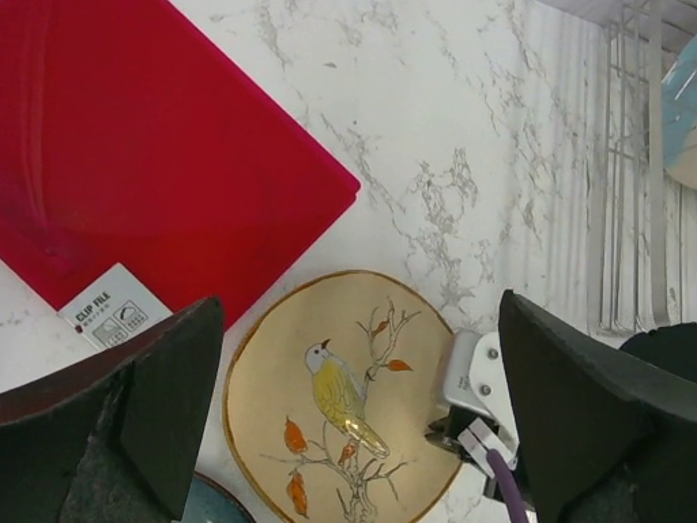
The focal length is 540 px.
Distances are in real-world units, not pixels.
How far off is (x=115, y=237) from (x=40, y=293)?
0.207 ft

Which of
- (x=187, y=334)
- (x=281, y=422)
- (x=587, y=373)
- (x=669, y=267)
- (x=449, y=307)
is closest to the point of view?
(x=587, y=373)

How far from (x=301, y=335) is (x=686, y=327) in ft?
0.868

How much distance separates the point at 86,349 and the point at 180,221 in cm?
11.6

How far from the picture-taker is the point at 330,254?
0.461 metres

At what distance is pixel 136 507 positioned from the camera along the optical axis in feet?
0.315

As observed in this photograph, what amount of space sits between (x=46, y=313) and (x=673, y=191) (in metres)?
0.637

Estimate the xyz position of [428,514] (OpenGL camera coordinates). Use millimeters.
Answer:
(65, -204, -435)

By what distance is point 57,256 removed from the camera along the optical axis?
1.276ft

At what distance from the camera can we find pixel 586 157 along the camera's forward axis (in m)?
0.570

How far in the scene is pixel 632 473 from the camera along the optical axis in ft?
0.246

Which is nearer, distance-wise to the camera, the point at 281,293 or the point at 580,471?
the point at 580,471

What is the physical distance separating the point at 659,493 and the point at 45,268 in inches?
16.03

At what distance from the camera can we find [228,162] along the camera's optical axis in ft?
1.477

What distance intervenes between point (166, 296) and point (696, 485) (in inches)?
15.38

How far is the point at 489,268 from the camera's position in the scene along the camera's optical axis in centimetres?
50.3

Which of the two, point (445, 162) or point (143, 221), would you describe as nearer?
point (143, 221)

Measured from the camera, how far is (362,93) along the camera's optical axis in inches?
19.95

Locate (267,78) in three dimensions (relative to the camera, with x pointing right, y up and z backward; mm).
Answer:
(-74, 167, -481)

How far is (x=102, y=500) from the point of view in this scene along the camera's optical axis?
84mm

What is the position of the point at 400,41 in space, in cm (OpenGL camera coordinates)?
(5.3, 22.4, -53.3)

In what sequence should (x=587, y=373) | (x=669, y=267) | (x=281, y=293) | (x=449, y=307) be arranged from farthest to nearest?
(x=669, y=267) → (x=449, y=307) → (x=281, y=293) → (x=587, y=373)

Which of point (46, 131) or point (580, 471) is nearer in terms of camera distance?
point (580, 471)
